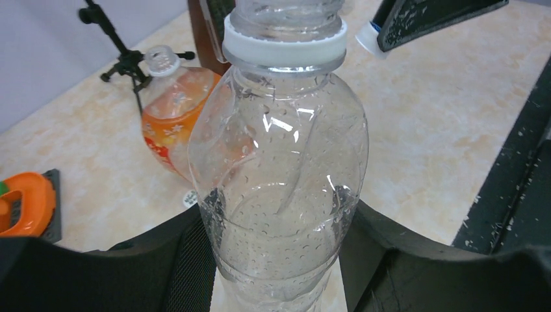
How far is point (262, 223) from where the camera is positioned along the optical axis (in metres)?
0.09

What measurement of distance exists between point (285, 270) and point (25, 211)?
0.46 meters

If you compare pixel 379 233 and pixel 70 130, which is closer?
pixel 379 233

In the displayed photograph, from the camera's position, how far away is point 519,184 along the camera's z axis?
0.35 metres

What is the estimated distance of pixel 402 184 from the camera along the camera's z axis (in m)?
0.36

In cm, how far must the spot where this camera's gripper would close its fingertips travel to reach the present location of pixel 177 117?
17.8

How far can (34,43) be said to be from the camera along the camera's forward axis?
50.0cm

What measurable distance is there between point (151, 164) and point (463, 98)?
0.49m

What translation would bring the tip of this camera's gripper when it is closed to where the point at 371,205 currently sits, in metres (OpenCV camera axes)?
(0.115, 0.043, 0.204)

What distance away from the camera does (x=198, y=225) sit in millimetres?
98

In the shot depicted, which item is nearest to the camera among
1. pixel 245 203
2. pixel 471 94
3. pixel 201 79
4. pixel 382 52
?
pixel 245 203

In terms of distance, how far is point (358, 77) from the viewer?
0.48m

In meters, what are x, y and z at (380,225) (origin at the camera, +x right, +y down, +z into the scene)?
(0.034, 0.023, 0.095)

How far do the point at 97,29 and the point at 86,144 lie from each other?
256mm

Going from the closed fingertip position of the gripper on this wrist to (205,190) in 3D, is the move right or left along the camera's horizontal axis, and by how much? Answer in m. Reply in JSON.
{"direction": "left", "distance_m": 0.025}

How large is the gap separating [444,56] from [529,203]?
0.28 meters

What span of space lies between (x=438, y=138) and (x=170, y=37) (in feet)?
1.90

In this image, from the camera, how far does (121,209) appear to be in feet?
1.30

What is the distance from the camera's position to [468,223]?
0.33 m

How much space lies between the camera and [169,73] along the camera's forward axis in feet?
0.86

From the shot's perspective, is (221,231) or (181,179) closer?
(221,231)

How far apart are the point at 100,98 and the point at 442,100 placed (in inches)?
24.04

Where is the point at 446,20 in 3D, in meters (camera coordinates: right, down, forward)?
(0.120, -0.098, 0.200)

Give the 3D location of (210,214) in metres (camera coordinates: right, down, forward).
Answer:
(-0.025, 0.021, 0.101)

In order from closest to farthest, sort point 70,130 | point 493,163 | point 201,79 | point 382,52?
point 382,52 < point 201,79 < point 493,163 < point 70,130

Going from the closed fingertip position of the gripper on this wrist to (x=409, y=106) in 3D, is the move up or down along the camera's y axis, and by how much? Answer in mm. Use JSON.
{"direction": "up", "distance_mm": 96}

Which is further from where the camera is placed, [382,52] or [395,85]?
[395,85]
